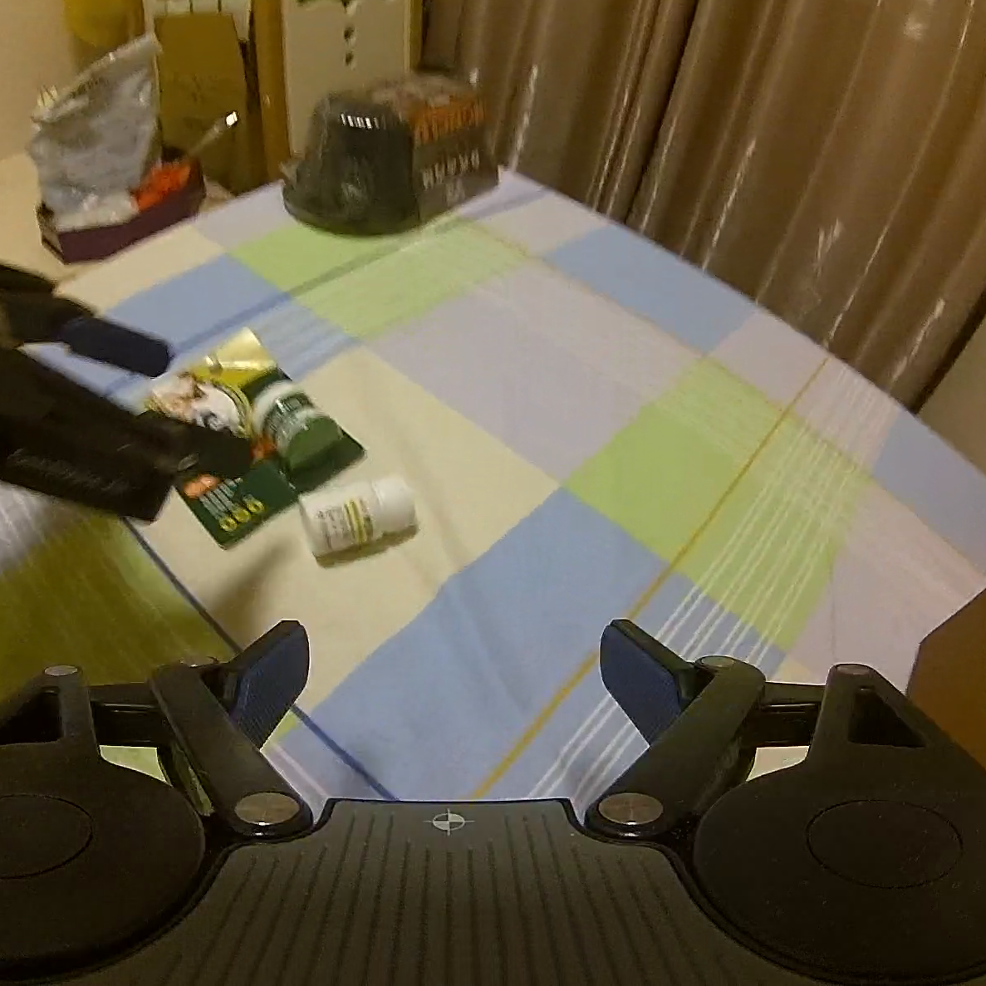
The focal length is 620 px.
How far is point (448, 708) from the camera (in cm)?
22.5
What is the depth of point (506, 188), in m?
0.507
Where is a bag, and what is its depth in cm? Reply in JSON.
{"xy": [101, 131], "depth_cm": 81.8}
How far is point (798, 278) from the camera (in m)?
1.141
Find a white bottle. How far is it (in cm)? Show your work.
Pixel: (359, 522)
Edges: (303, 528), (413, 499)
Size in pixels = √((413 − 303)² + (528 − 499)²) = 114 px
Physical size ≈ 4.8 cm
Distance from the camera = focal length × physical size ÷ size in pixels = 620 × 4.8 ÷ 114 = 26.1 cm
